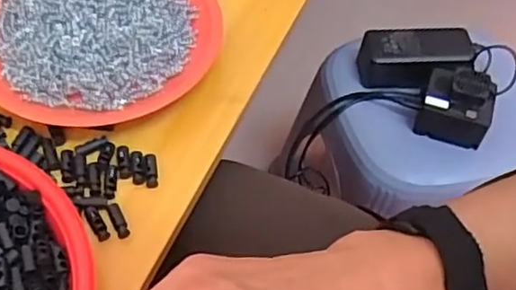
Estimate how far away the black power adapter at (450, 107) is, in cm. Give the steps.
Edges: (470, 65), (445, 143)
True size: about 9.5 cm
Size in pixels = sqrt((470 - 445)^2 + (143 - 65)^2) = 82 px
Focal length: about 610 px
Depth = focal length * true size / size in pixels = 610 * 9.5 / 82 = 70.7 cm
